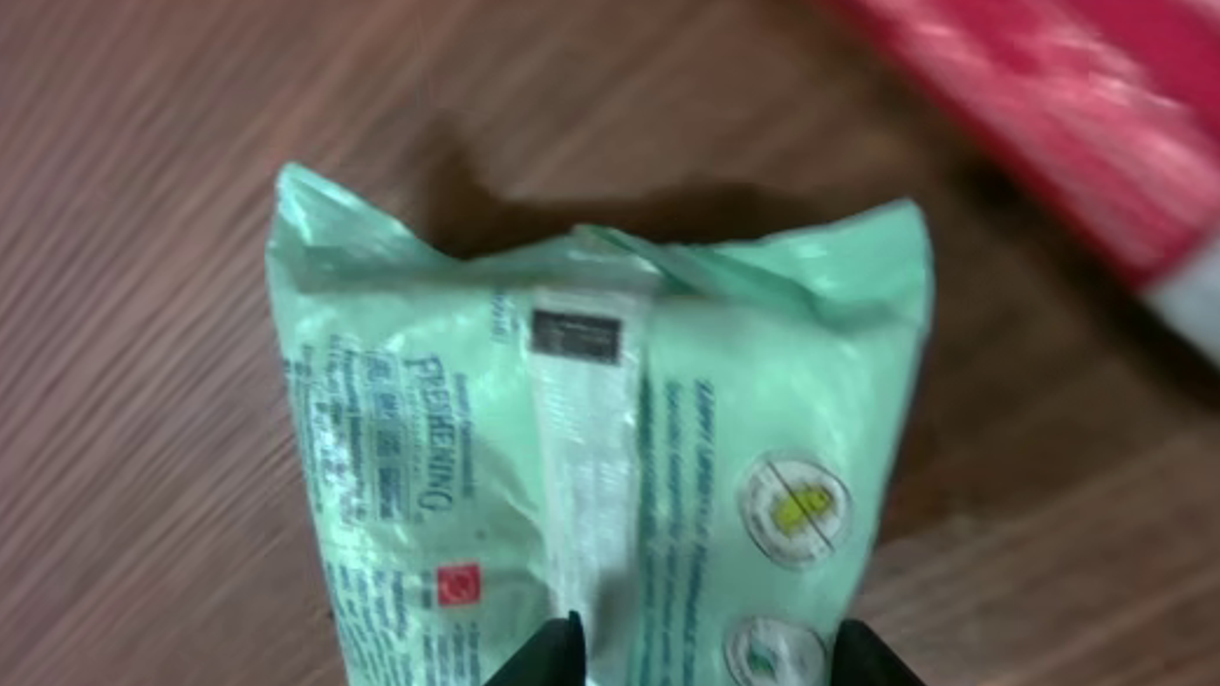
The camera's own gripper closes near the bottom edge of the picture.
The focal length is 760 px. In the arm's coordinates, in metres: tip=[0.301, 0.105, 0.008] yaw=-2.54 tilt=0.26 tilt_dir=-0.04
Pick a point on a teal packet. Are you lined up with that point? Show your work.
Teal packet: pixel (602, 406)
Spot straight below the gripper: (705, 655)
Offset right in the image ≈ -0.012 m
Offset up in the image ≈ 0.032 m
Image right, in the arm's axes = (cos(yaw), sin(yaw)) = (cos(-2.54), sin(-2.54)) = (-0.824, -0.566)
Image up, in the arm's axes = (-sin(yaw), cos(yaw)) = (0.566, -0.824)
Move = offset right * image right + offset up * image up = -0.012 * (-0.824, -0.566) + 0.032 * (0.566, -0.824) = (0.028, -0.020) m
Goal = tip + move = (0.301, 0.105) + (0.028, -0.020) = (0.329, 0.085) m
Length of the move = sqrt(0.028^2 + (-0.020)^2) = 0.034 m
Lined up (within 0.02 m)? 0.034 >= 0.02, so no
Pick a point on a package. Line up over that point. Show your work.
Package: pixel (1186, 97)
Spot straight below the gripper: (705, 655)
Offset right in the image ≈ 0.046 m
Offset up in the image ≈ 0.065 m
Image right, in the arm's axes = (cos(yaw), sin(yaw)) = (cos(-2.54), sin(-2.54)) = (-0.824, -0.566)
Image up, in the arm's axes = (-sin(yaw), cos(yaw)) = (0.566, -0.824)
Move = offset right * image right + offset up * image up = 0.046 * (-0.824, -0.566) + 0.065 * (0.566, -0.824) = (-0.001, -0.080) m
Goal = tip + move = (0.301, 0.105) + (-0.001, -0.080) = (0.300, 0.025) m
Length of the move = sqrt((-0.001)^2 + (-0.080)^2) = 0.080 m
Lined up to begin with (within 0.02 m)? 0.080 >= 0.02, so no
